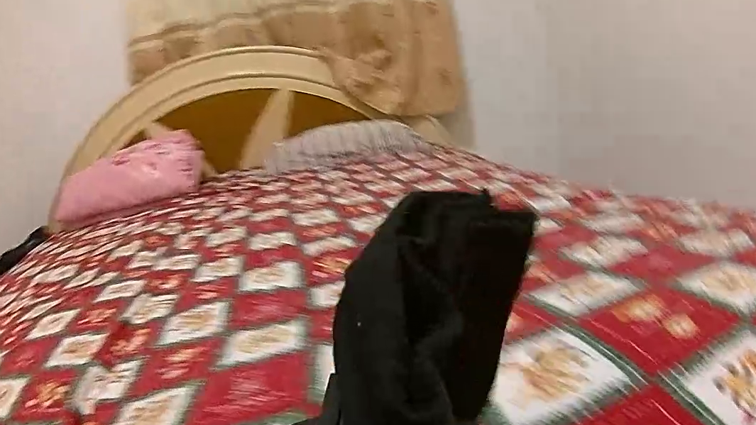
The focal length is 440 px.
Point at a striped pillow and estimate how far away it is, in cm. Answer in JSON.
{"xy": [338, 142], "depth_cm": 151.2}
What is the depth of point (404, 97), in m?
1.757
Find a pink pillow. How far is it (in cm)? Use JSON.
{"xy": [148, 172], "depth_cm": 134.7}
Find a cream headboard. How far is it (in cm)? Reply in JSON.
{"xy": [239, 101], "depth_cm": 165.2}
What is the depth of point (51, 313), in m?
0.559
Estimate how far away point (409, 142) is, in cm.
153.4
